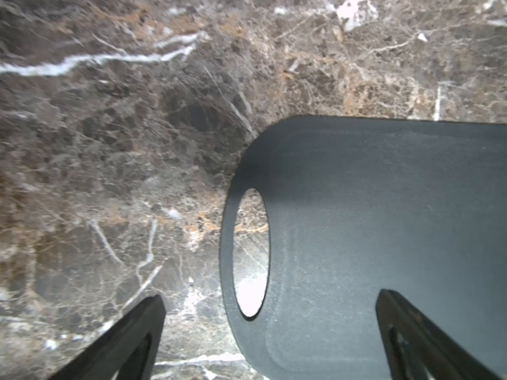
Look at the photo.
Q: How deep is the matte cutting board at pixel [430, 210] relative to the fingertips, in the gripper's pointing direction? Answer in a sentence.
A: The forward offset of the matte cutting board from the gripper's fingertips along the tool axis is 0.09 meters.
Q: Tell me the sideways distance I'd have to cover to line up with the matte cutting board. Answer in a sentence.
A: Relative to the jaws, the side-to-side position of the matte cutting board is 0.14 meters right.
